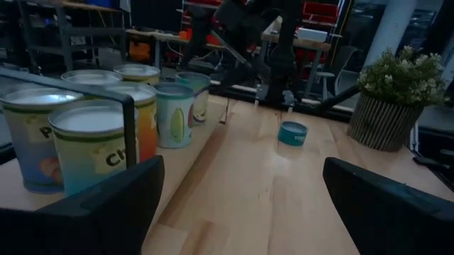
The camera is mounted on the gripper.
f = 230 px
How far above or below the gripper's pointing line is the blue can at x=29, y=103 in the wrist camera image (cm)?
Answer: up 1.0
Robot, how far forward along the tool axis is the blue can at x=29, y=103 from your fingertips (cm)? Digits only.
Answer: 9.4
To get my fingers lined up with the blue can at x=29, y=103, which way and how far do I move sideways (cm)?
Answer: left 18.2
